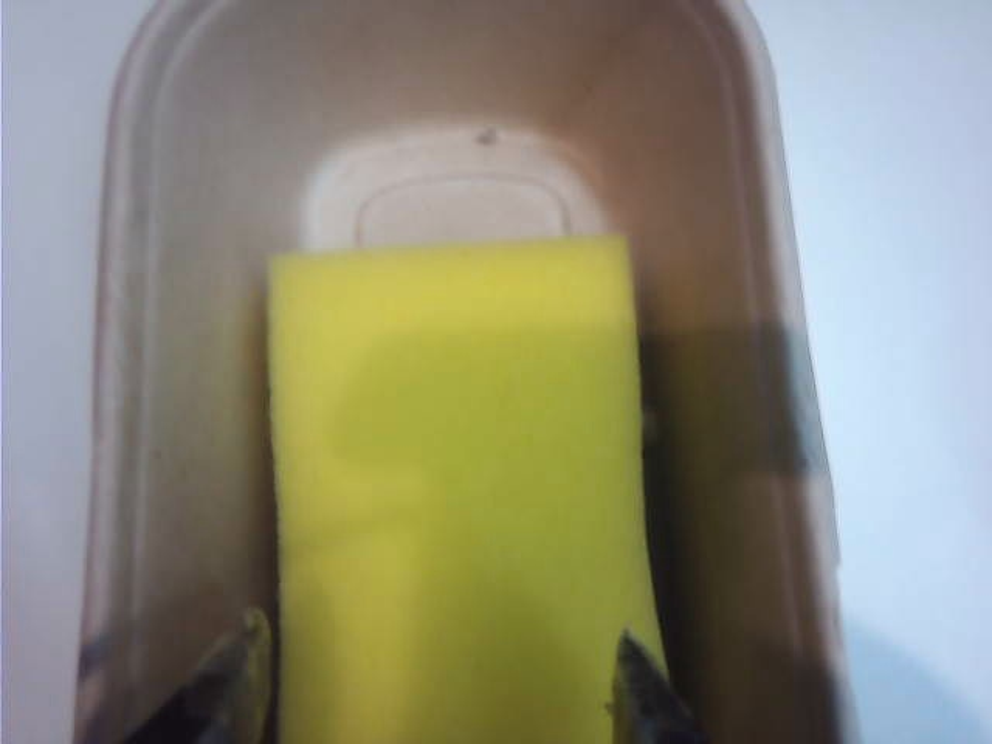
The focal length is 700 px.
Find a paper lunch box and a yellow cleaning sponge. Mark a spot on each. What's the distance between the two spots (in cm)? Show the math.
Paper lunch box: pixel (138, 386), depth ≈ 11.4 cm
Yellow cleaning sponge: pixel (458, 465), depth ≈ 12.0 cm
Difference in the image plane ≈ 5.3 cm
Depth difference = 12.0 - 11.4 = 0.6 cm
Distance = √(difference in the image plane² + depth difference²) = √(5.3² + 0.6²) = 5.3 cm
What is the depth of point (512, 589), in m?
0.115
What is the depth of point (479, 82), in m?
0.155
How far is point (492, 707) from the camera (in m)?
0.112
